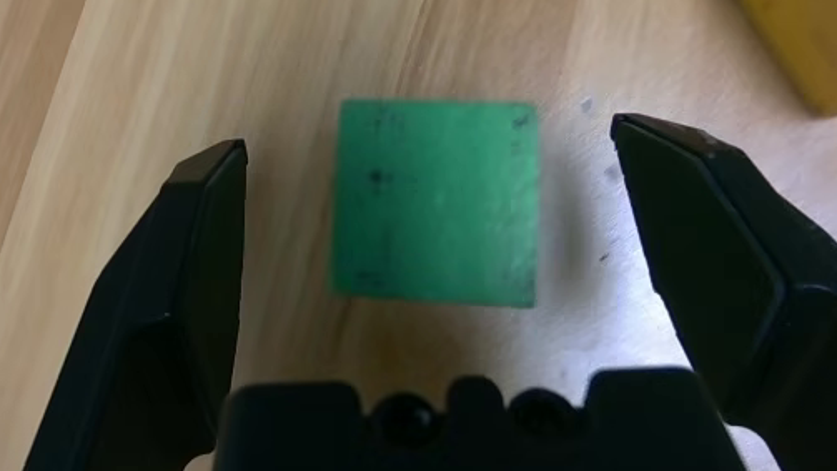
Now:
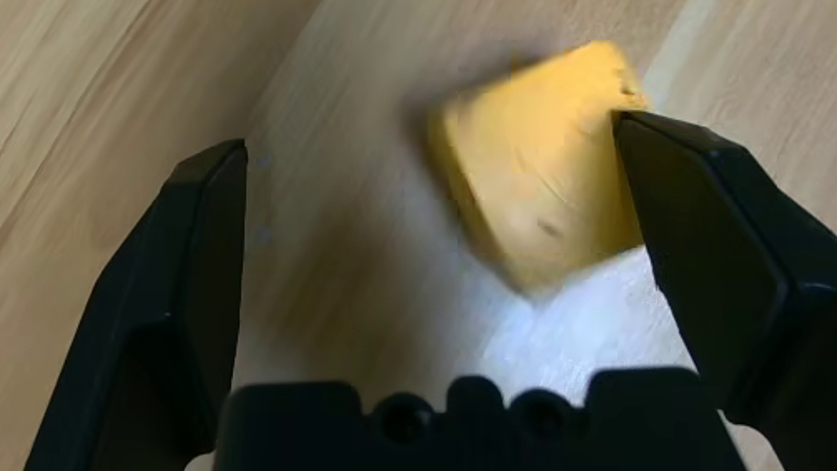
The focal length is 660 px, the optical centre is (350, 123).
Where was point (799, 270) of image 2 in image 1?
on the gripper
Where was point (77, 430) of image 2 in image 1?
on the gripper
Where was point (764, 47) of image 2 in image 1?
out of view
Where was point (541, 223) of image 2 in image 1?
out of view
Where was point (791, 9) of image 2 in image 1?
out of view
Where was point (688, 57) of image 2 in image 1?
out of view
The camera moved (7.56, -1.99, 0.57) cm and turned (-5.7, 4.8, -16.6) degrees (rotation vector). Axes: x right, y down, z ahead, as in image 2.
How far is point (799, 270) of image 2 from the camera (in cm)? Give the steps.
Same point in image 1: it moves with the camera, so can't triangulate
Depth by eye ~ 7.5 cm
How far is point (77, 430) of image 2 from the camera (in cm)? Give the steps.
Same point in image 1: it moves with the camera, so can't triangulate
Depth by eye ~ 6.5 cm
